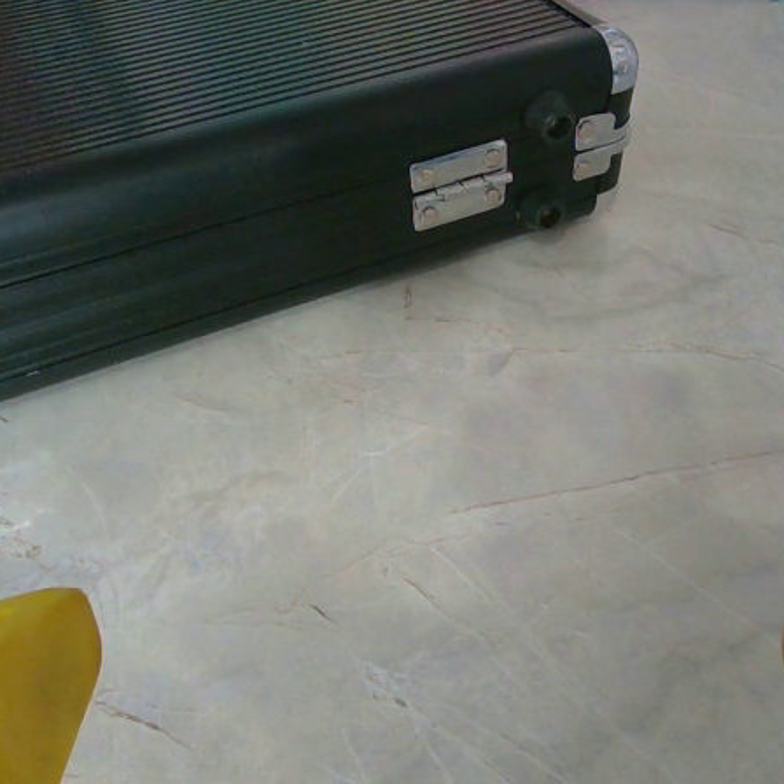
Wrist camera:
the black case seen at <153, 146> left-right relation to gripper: Left
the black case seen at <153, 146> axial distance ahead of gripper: 4.5 in
